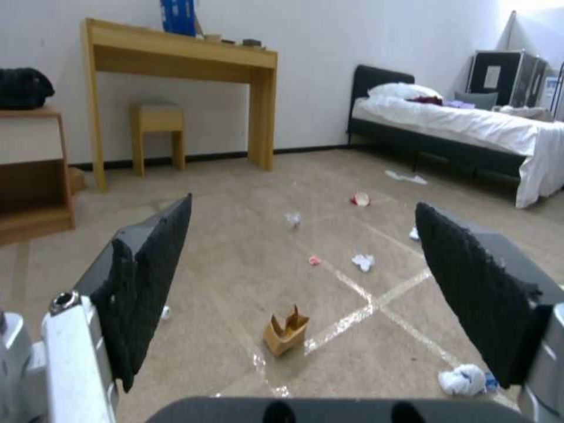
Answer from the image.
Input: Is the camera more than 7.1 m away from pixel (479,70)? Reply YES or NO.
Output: NO.
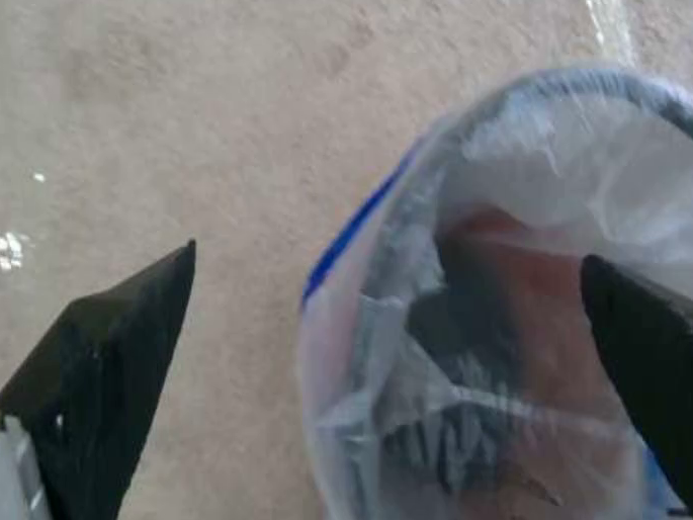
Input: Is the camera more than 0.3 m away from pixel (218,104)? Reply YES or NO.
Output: YES.
